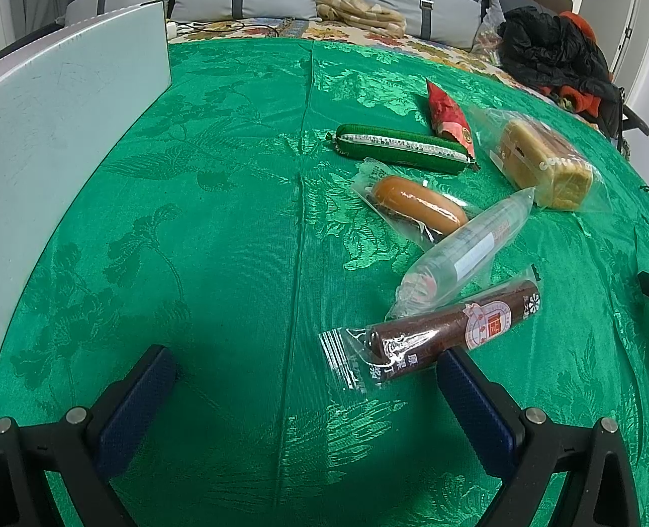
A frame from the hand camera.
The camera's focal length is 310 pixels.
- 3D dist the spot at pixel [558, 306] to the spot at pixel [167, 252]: 23 cm
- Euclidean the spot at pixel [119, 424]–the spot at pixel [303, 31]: 100 cm
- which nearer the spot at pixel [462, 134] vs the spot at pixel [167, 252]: the spot at pixel [167, 252]
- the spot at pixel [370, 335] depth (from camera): 12 cm
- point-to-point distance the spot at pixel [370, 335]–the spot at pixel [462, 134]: 19 cm
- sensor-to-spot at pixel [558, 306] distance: 15 cm
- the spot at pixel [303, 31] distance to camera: 74 cm
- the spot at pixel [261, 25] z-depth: 76 cm
